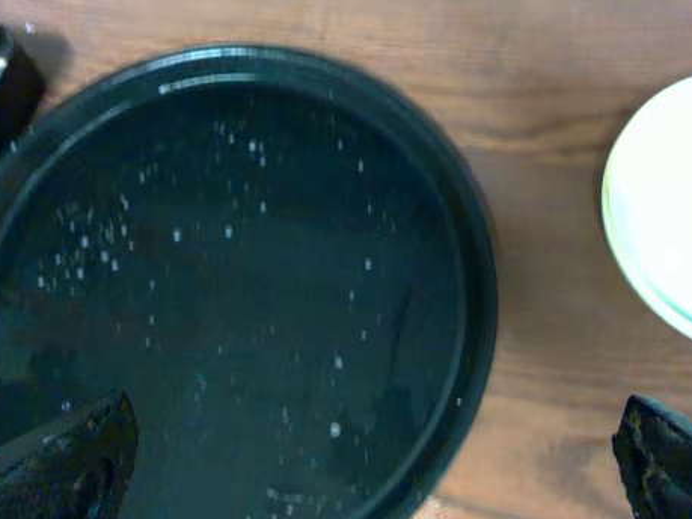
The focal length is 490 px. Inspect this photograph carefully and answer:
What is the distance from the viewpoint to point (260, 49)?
35.6 cm

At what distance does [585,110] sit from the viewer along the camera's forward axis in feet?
1.124

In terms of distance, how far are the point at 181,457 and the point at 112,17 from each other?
1.130ft

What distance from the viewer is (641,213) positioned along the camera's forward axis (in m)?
0.306

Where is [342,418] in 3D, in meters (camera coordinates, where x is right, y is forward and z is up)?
(-0.001, 0.295, -0.096)

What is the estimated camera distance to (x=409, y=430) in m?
0.287

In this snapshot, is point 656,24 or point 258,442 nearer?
point 258,442

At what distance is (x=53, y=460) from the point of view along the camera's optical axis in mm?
74

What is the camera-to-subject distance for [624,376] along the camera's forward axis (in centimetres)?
28.8

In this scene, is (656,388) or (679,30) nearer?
(656,388)

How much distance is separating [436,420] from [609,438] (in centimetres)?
10.3

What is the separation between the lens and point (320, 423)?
296 millimetres

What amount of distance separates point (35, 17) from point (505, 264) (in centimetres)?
42.2

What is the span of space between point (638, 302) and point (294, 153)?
24.9 cm

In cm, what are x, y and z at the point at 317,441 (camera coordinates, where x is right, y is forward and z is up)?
(-1.7, 29.3, -10.8)

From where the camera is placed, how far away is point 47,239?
347 millimetres
